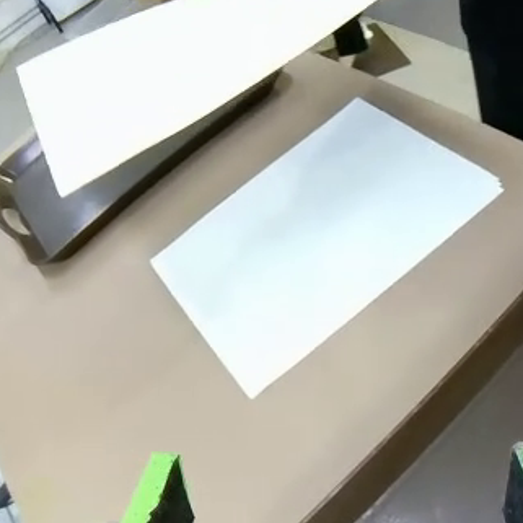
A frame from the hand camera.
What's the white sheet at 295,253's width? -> approximately 297 millimeters
